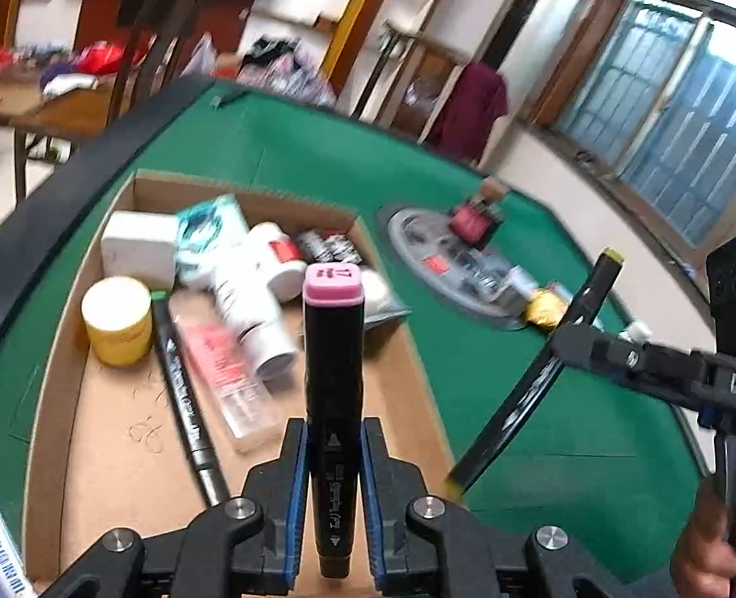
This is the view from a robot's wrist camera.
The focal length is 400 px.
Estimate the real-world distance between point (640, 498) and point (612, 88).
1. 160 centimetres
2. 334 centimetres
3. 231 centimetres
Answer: 3. 231 centimetres
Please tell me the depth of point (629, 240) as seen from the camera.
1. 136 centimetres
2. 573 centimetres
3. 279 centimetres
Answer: 1. 136 centimetres
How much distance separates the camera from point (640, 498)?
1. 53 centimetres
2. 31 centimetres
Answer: 2. 31 centimetres
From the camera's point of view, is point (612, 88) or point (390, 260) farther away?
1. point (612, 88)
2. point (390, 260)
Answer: 1. point (612, 88)
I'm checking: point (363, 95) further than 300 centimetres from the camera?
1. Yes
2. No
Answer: 2. No
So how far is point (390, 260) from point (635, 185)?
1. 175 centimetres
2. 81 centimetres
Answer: 1. 175 centimetres
